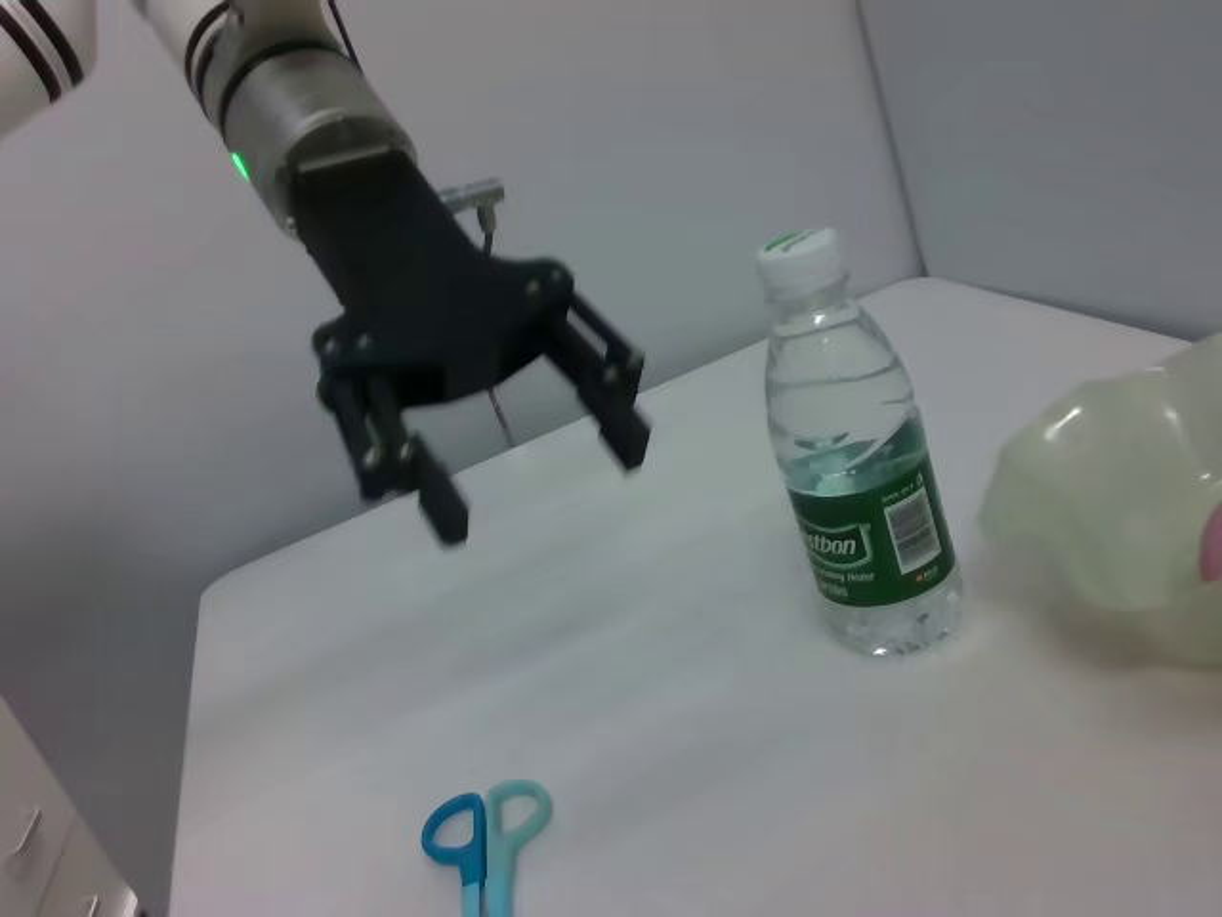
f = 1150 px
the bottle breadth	5.8 cm
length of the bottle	18.2 cm
